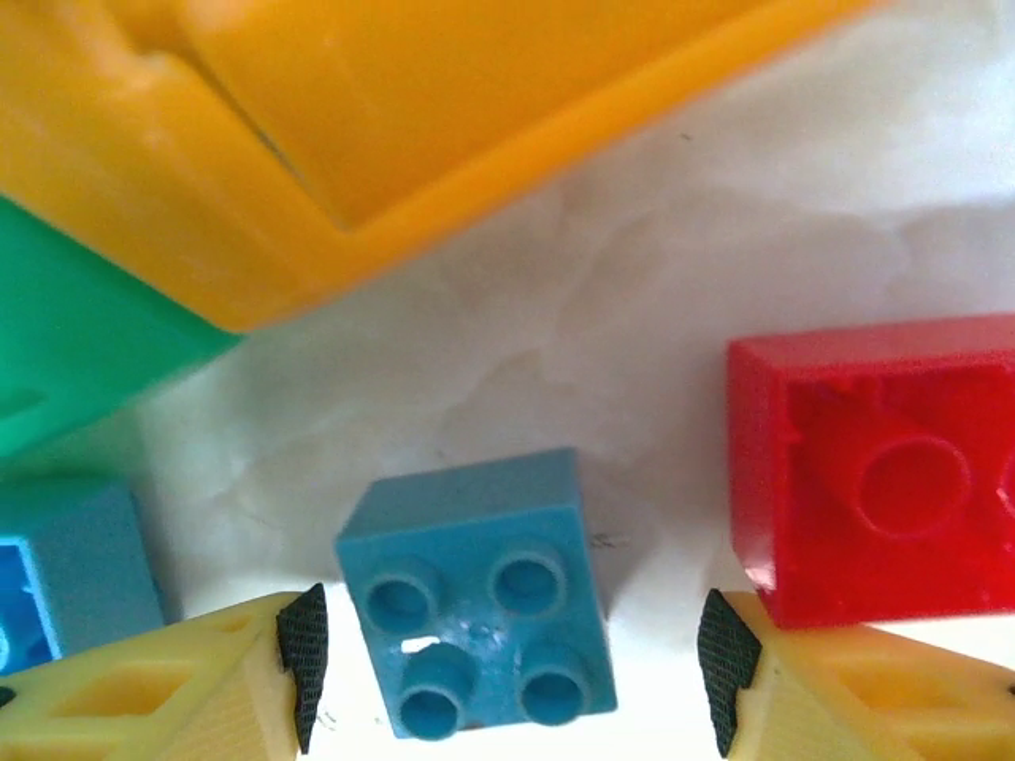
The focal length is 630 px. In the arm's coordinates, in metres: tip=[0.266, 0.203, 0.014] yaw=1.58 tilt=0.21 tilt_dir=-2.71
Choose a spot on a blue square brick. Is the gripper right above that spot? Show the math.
Blue square brick: at (476, 611)
Going straight down, the gripper lands at: (511, 622)
Error right in the image ~ -0.003 m
Error up in the image ~ 0.010 m
Image right, in the arm's axes = (cos(yaw), sin(yaw)) = (cos(1.58), sin(1.58)) = (-0.009, 1.000)
Image up, in the arm's axes = (-sin(yaw), cos(yaw)) = (-1.000, -0.009)
Move = error right * image right + error up * image up = -0.003 * (-0.009, 1.000) + 0.010 * (-1.000, -0.009) = (-0.010, -0.003) m
New position = tip + move = (0.266, 0.203) + (-0.010, -0.003) = (0.256, 0.200) m
Length of the move = sqrt((-0.010)**2 + (-0.003)**2) = 0.010 m
Lined up (within 0.02 m)? 0.010 < 0.02, so yes
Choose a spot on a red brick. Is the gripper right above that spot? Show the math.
Red brick: at (871, 476)
Going straight down, the gripper lands at: (511, 622)
Error right in the image ~ 0.043 m
Error up in the image ~ 0.030 m
Image right, in the arm's axes = (cos(yaw), sin(yaw)) = (cos(1.58), sin(1.58)) = (-0.009, 1.000)
Image up, in the arm's axes = (-sin(yaw), cos(yaw)) = (-1.000, -0.009)
Move = error right * image right + error up * image up = 0.043 * (-0.009, 1.000) + 0.030 * (-1.000, -0.009) = (-0.030, 0.043) m
New position = tip + move = (0.266, 0.203) + (-0.030, 0.043) = (0.236, 0.246) m
Length of the move = sqrt((-0.030)**2 + 0.043**2) = 0.052 m
Lined up (within 0.02 m)? 0.052 >= 0.02, so no
